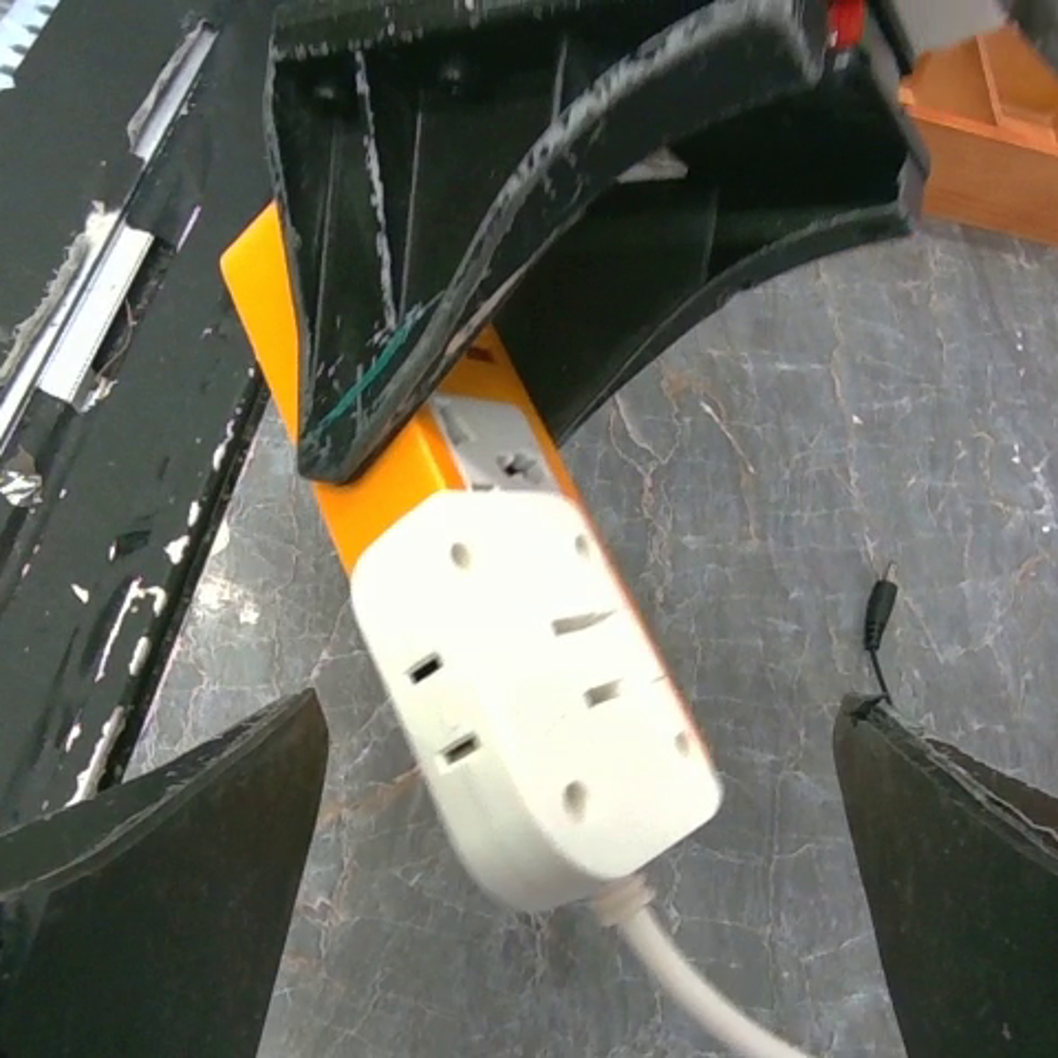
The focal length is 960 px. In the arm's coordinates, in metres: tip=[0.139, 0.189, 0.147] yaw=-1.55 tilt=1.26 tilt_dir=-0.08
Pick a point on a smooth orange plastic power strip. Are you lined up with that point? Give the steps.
Smooth orange plastic power strip: at (415, 468)
Where the gripper would land if lowered vertically: (553, 639)
Error right in the image ≈ -0.019 m
Error up in the image ≈ 0.036 m
Image right, in the arm's axes = (cos(yaw), sin(yaw)) = (cos(-1.55), sin(-1.55)) = (0.021, -1.000)
Image up, in the arm's axes = (-sin(yaw), cos(yaw)) = (1.000, 0.021)
Move = error right * image right + error up * image up = -0.019 * (0.021, -1.000) + 0.036 * (1.000, 0.021) = (0.036, 0.020) m
Target = tip + move = (0.139, 0.189) + (0.036, 0.020) = (0.175, 0.209) m
Length of the move = sqrt(0.036^2 + 0.020^2) = 0.041 m
Lined up (within 0.02 m)? 0.041 >= 0.02, so no
